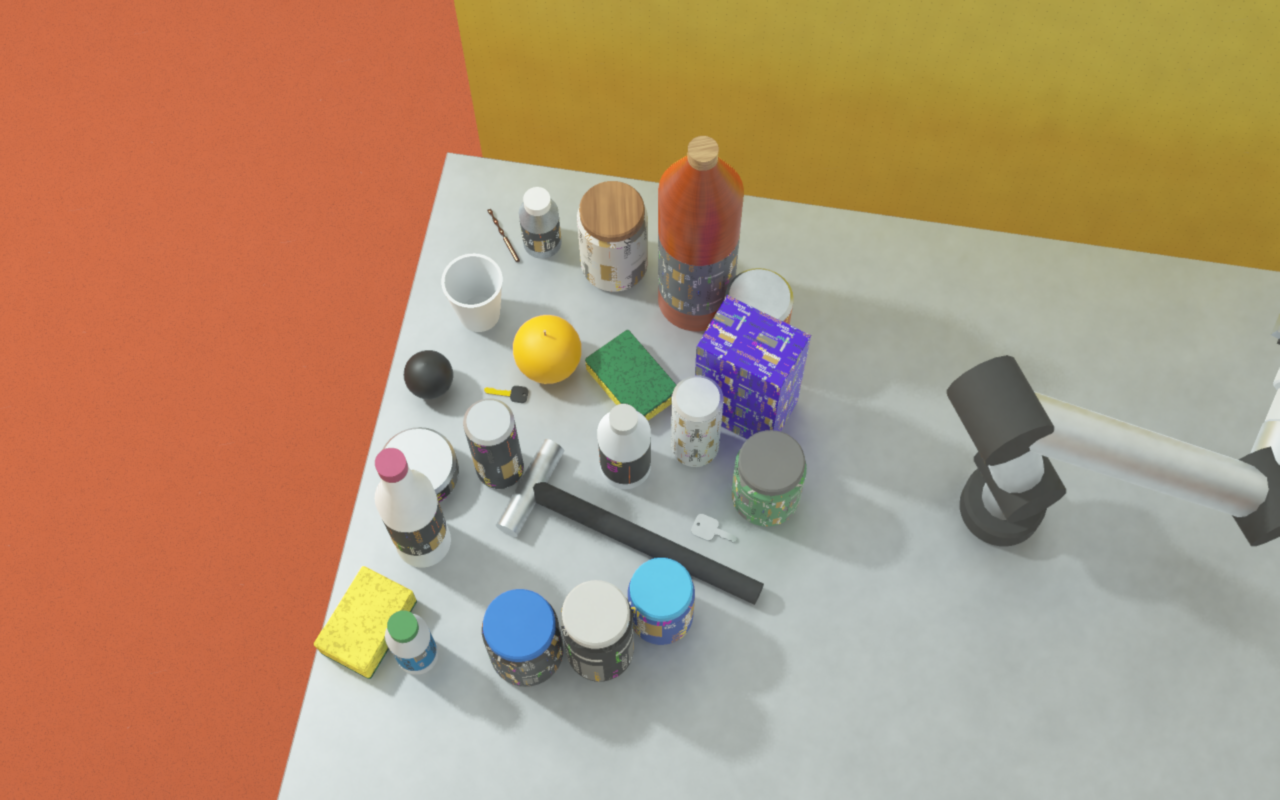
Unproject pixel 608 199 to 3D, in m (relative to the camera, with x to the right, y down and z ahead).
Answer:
(-0.035, -0.221, 1.718)

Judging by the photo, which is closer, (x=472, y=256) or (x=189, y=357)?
(x=472, y=256)

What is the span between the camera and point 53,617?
7.791 feet

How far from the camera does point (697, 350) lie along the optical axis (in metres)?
1.605

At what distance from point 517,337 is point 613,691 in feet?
1.318

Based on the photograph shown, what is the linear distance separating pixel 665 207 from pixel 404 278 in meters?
1.103

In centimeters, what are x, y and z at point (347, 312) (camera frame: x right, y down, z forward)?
(-48.4, -14.5, 258.3)

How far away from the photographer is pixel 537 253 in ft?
5.983

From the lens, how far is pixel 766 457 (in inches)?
63.62

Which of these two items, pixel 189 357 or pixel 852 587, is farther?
pixel 189 357

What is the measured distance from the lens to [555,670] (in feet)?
5.323

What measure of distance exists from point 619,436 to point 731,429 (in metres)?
0.173

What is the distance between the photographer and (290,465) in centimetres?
247.3

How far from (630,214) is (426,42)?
48.65 inches

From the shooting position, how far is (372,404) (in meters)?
2.515

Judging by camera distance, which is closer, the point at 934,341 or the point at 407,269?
the point at 934,341

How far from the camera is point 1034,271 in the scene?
1.821m

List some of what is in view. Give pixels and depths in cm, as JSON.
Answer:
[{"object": "bottle", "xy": [411, 642], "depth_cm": 155.1}, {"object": "jar", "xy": [661, 601], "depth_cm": 156.2}]
